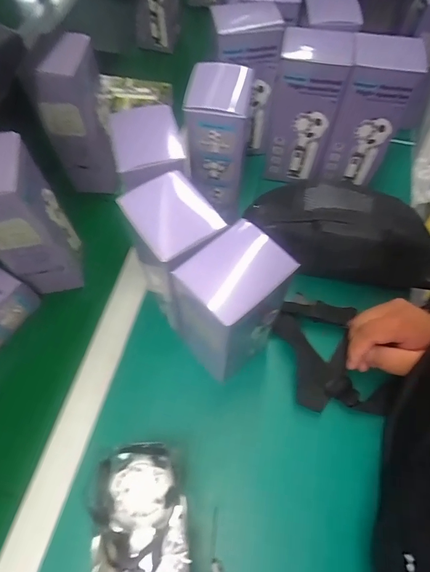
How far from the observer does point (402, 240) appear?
1.420ft

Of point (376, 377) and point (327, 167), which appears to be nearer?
point (376, 377)

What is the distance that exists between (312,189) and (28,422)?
1.756ft

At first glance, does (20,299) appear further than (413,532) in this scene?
Yes

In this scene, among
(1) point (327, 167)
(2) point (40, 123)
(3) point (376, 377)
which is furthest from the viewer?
(1) point (327, 167)

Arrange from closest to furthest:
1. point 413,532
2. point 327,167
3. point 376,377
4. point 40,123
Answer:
point 413,532 → point 376,377 → point 40,123 → point 327,167

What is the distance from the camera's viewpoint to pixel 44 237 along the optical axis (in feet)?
1.334

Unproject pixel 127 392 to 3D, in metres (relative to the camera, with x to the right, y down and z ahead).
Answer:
(-0.106, 0.130, 0.450)

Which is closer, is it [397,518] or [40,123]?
[397,518]

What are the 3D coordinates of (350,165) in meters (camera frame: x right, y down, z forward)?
(0.196, -0.175, 0.534)

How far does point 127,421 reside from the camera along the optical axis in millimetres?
441

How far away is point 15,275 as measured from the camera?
451 millimetres

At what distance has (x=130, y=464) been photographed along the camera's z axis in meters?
0.359

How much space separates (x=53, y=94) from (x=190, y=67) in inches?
18.26

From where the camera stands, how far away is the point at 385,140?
0.493m

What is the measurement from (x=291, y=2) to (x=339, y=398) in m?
0.501

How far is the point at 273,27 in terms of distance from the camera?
1.457 feet

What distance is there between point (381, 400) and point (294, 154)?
34.7cm

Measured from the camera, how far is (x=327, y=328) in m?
0.466

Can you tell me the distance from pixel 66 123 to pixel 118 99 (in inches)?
6.19

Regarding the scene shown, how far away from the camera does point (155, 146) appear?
431 millimetres

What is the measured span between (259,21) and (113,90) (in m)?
0.264

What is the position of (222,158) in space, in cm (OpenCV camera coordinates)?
(0.9, -14.7, 42.7)
